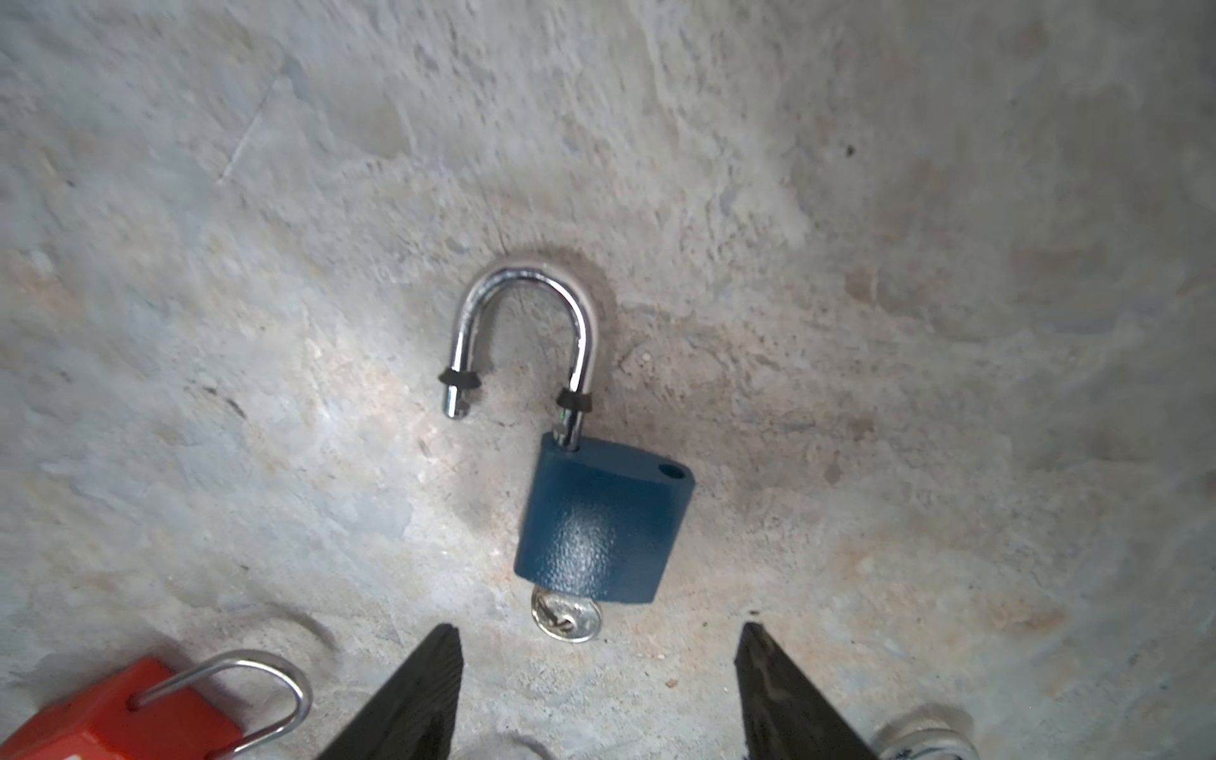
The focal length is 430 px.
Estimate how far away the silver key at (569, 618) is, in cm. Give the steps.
True size ≈ 2.1 cm
Opposite edges: (532, 609), (601, 626)
Apparent size = √((601 − 532)² + (626 − 609)²) = 71 px
Distance from the camera = focal length × true size ÷ apparent size = 430 × 2.1 ÷ 71 = 12.7 cm
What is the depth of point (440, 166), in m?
0.085
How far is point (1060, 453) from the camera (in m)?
0.118
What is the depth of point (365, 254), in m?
0.089
